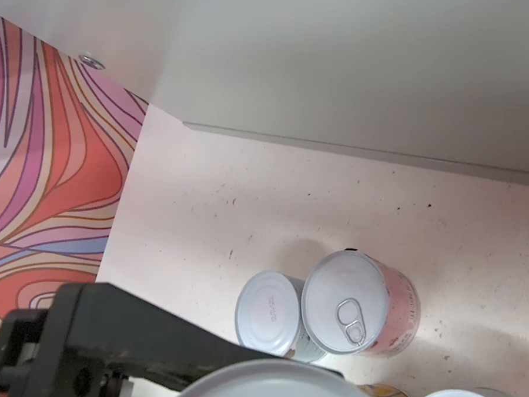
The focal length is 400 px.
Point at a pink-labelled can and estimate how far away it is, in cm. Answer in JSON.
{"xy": [359, 297], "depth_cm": 29.4}
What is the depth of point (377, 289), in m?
0.285
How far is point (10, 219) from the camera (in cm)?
65.6
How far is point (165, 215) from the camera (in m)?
0.599
